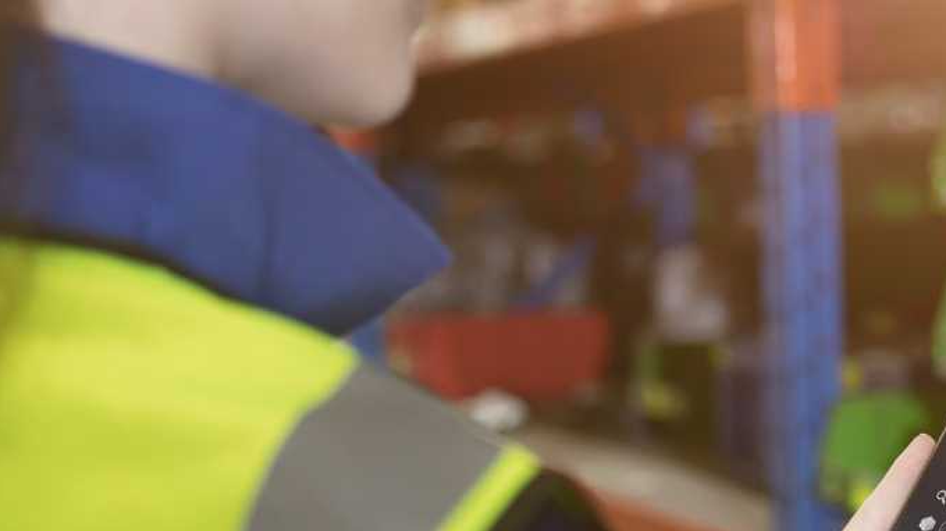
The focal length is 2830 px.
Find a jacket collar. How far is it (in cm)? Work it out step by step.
Pixel: (206, 191)
Edge pixels: (15, 104), (426, 277)
Size in pixels = √((426 - 15)² + (277 - 104)²) = 446 px
Actual size ≈ 18.2 cm
Distance from the camera = focal length × actual size / size in pixels = 2830 × 18.2 / 446 = 115.5 cm
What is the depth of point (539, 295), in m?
3.622
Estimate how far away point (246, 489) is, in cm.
112.5
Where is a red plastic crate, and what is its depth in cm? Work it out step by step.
Pixel: (504, 352)
Edge pixels: (394, 350), (605, 352)
Size in pixels = √((605 - 394)² + (352 - 350)²) = 211 px
Actual size ≈ 26.6 cm
Distance from the camera = focal length × actual size / size in pixels = 2830 × 26.6 / 211 = 356.8 cm
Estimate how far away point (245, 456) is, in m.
1.126
